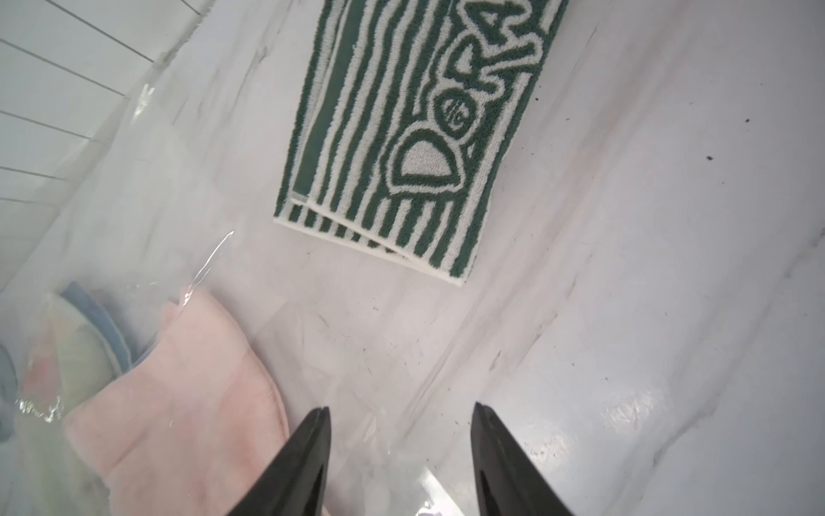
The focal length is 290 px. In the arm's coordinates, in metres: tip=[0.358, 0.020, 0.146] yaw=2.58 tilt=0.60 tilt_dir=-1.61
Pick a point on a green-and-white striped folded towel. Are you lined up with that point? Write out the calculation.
Green-and-white striped folded towel: pixel (402, 147)
Going straight down, the gripper lands at: (459, 337)
Offset right in the image ≈ -0.041 m
Offset up in the image ≈ 0.137 m
Image right, in the arm's axes = (cos(yaw), sin(yaw)) = (cos(2.58), sin(2.58)) = (-0.846, 0.533)
Image up, in the arm's axes = (-sin(yaw), cos(yaw)) = (-0.533, -0.846)
Move = offset right × image right + offset up × image up = -0.041 × (-0.846, 0.533) + 0.137 × (-0.533, -0.846) = (-0.038, -0.138) m
Goal = tip + move = (0.358, 0.020) + (-0.038, -0.138) = (0.320, -0.118) m
Length of the move = √((-0.038)² + (-0.138)²) = 0.143 m
Lined up (within 0.02 m)? 0.143 ≥ 0.02, so no
